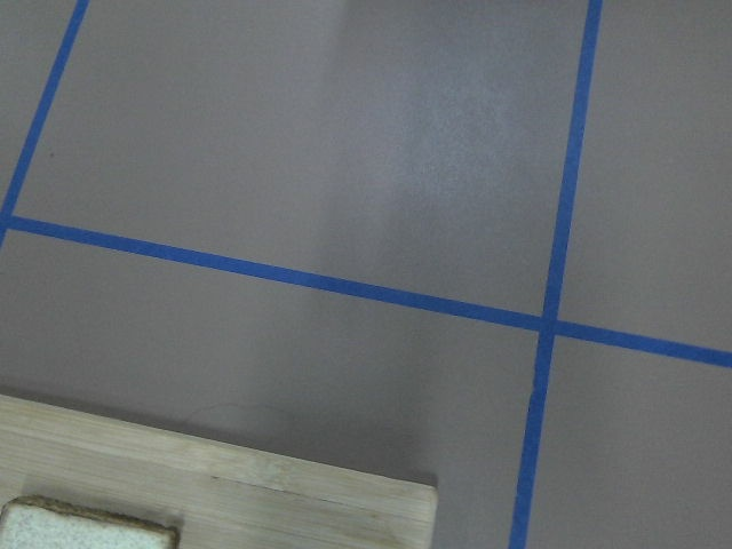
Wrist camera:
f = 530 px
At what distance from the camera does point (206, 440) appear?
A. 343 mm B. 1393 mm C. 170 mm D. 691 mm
A. 343 mm
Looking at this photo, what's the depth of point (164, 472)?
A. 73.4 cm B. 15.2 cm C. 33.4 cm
C. 33.4 cm
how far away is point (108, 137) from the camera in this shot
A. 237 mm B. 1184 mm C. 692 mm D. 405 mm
D. 405 mm
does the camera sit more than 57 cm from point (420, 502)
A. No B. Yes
A. No
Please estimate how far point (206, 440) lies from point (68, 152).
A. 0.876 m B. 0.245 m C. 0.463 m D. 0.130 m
B. 0.245 m
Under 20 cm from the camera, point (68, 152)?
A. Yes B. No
B. No
